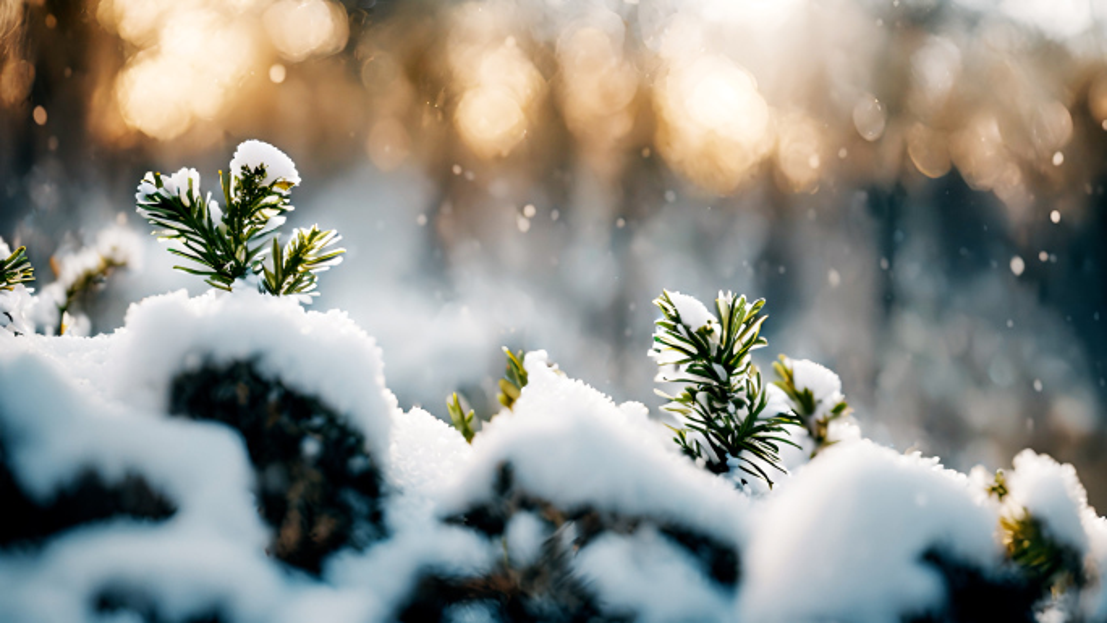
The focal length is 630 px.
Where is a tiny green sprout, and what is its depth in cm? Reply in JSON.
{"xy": [238, 224], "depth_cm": 24.3}
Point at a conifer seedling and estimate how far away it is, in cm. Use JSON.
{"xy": [719, 384], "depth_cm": 23.7}
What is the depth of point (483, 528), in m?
0.191
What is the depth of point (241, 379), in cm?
19.5
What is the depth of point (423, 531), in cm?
19.2
